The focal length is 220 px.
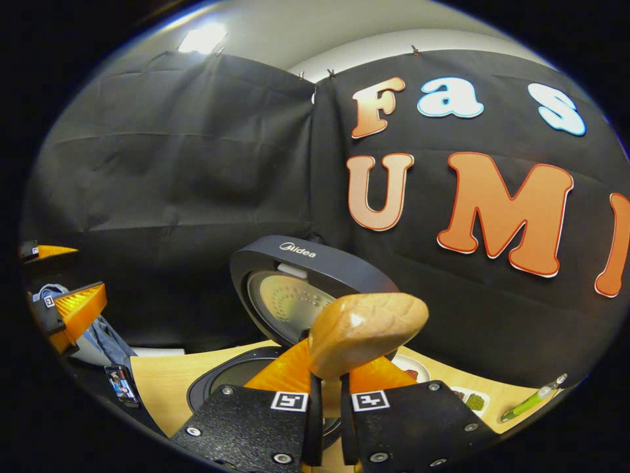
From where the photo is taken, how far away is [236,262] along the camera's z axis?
0.210 metres

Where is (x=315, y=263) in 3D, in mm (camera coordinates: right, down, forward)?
(1, 22, 156)

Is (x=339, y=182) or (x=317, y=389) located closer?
(x=317, y=389)

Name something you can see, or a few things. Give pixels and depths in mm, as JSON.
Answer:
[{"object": "wooden spoon", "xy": [364, 328], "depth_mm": 68}]

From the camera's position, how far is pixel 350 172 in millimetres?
805

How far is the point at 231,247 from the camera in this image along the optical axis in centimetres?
93.2

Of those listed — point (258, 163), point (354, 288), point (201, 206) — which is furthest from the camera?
point (258, 163)

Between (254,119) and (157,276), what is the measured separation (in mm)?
969

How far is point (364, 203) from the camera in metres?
0.749

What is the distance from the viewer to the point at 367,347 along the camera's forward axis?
68 mm

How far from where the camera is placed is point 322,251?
0.168 m

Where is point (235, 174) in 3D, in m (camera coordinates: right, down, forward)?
(-0.379, -0.332, 0.906)

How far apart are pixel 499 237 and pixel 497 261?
0.235 feet

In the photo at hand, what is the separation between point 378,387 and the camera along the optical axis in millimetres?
72

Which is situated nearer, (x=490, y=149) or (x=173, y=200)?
(x=490, y=149)

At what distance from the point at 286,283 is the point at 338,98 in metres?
1.074

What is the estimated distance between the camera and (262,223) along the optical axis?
1.031 meters

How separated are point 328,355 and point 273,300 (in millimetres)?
195
